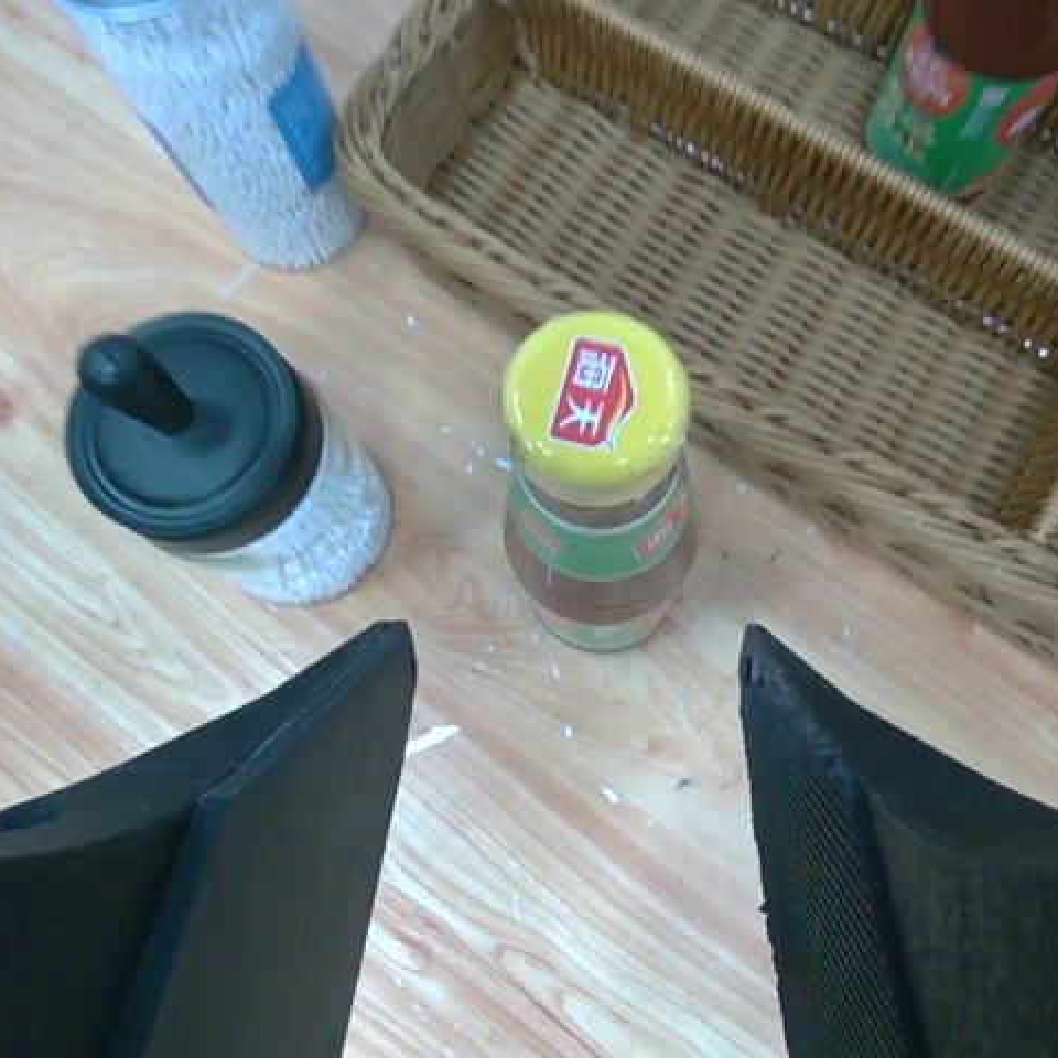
Input: The black lid — how wide is it in reality? Report lengths in cm.
Output: 6.4
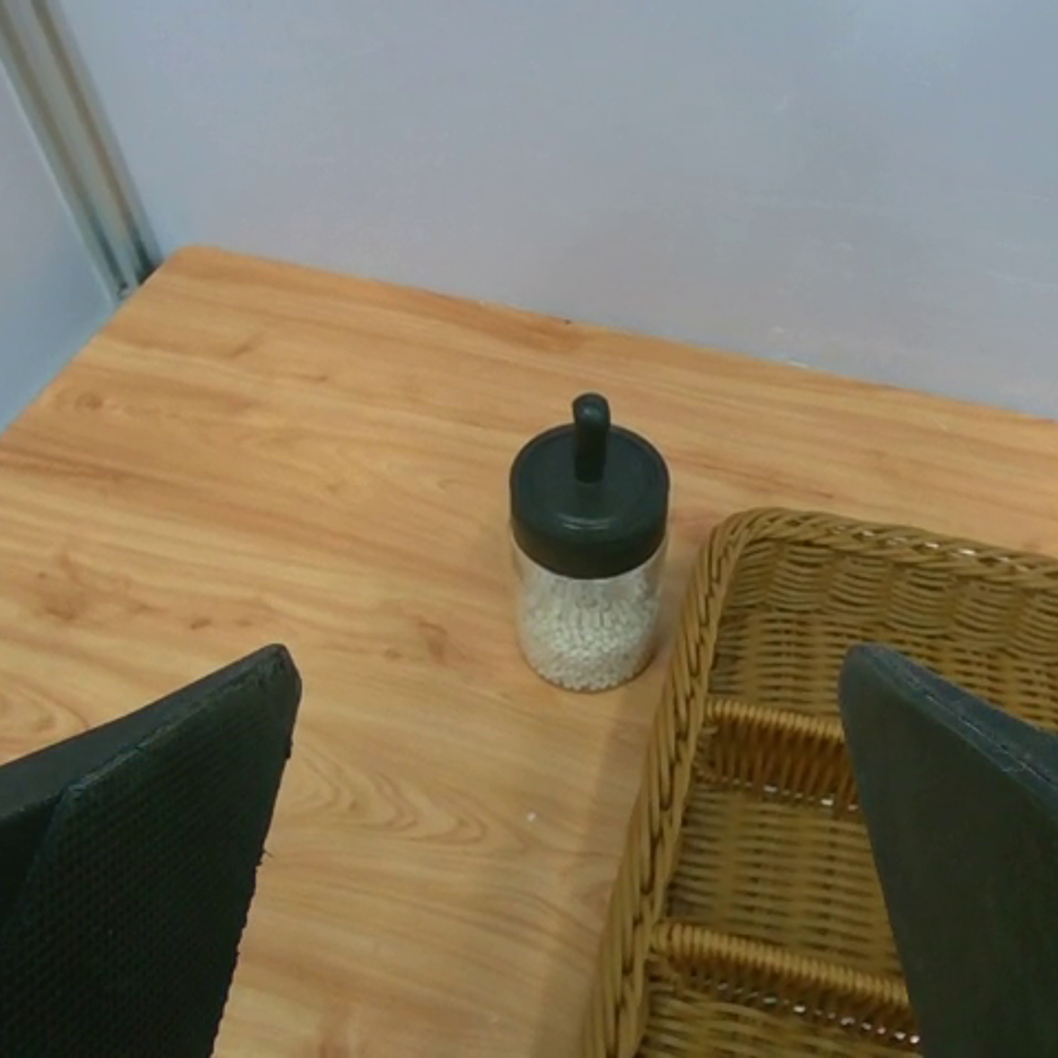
Input: The black-lidded jar — how wide is it in reality? Report lengths in cm.
Output: 5.8
